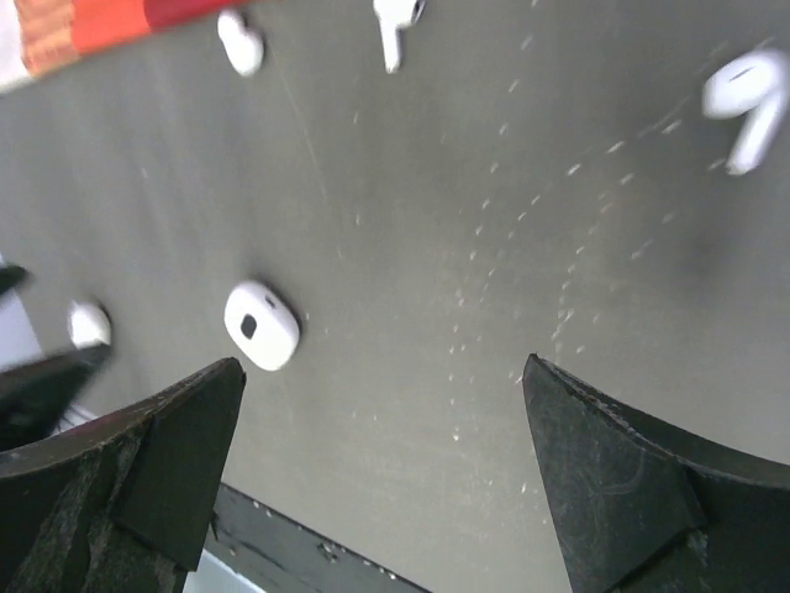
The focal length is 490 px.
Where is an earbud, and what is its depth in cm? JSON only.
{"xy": [753, 83], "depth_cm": 13.0}
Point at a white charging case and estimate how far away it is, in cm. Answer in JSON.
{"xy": [262, 326], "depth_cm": 28.4}
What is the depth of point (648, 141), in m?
0.158
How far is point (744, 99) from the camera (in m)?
0.133
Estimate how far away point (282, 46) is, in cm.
23.2
